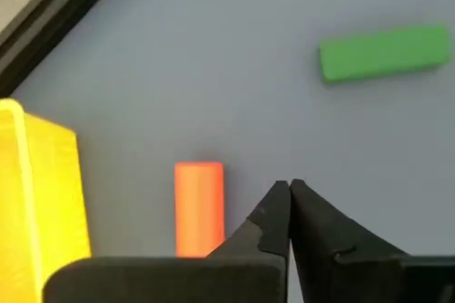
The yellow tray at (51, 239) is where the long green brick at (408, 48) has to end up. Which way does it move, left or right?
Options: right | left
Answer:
left
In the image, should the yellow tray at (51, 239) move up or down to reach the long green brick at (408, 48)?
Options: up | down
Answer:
up
